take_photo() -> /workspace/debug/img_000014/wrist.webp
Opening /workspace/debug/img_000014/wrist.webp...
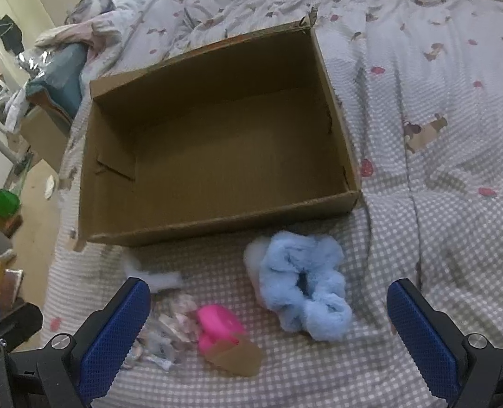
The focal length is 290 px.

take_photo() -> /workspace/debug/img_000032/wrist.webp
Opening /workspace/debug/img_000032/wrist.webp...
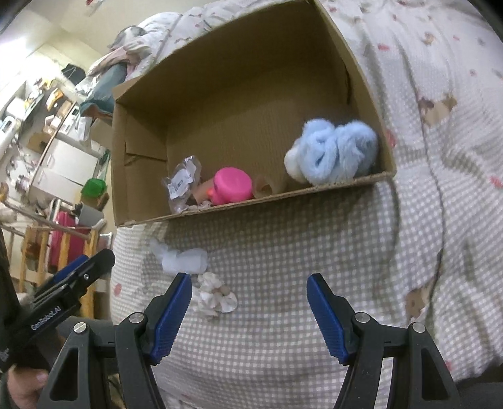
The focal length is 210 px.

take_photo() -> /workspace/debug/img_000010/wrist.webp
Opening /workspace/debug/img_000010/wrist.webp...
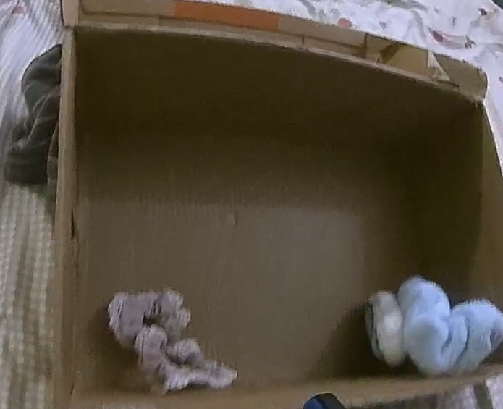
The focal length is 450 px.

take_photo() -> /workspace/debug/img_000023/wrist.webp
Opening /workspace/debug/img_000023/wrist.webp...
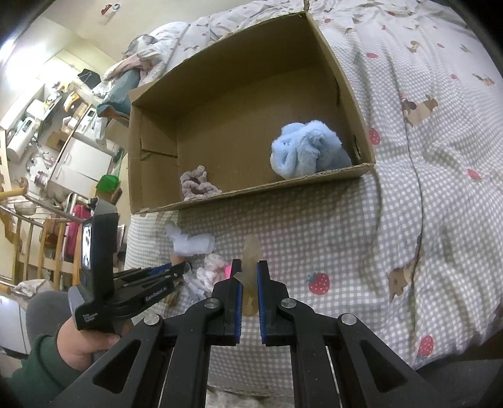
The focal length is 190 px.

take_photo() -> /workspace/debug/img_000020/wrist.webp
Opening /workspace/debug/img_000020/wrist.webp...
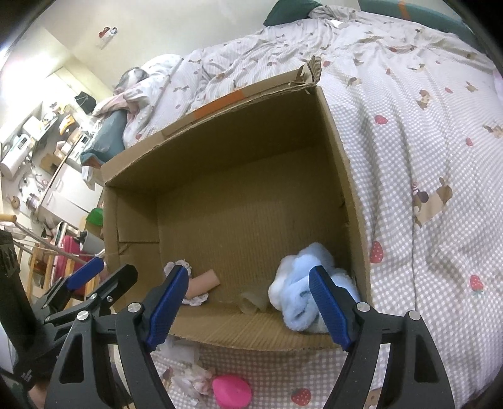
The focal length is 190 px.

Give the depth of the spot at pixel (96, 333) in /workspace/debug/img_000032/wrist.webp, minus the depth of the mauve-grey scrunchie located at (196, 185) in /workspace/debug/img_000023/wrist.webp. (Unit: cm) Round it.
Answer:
-22
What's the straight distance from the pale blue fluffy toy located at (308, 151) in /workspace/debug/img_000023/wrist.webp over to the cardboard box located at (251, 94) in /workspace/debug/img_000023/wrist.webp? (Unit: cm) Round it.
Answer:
18
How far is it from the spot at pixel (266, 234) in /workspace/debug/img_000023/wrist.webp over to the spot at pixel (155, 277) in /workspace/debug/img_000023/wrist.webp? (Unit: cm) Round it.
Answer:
14
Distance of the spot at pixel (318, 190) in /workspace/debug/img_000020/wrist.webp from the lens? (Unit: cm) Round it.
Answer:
20
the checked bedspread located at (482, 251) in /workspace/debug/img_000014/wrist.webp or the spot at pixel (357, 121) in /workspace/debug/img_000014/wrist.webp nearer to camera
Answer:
checked bedspread located at (482, 251) in /workspace/debug/img_000014/wrist.webp
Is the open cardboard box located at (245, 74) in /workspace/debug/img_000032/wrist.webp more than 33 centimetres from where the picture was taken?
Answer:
No.
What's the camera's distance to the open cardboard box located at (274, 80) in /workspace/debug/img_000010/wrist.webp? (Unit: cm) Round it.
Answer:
26
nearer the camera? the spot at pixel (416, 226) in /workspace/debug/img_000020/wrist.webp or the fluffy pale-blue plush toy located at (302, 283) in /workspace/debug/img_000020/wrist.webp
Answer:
fluffy pale-blue plush toy located at (302, 283) in /workspace/debug/img_000020/wrist.webp
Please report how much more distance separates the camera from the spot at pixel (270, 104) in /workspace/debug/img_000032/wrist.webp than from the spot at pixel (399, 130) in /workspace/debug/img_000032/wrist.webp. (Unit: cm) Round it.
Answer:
7
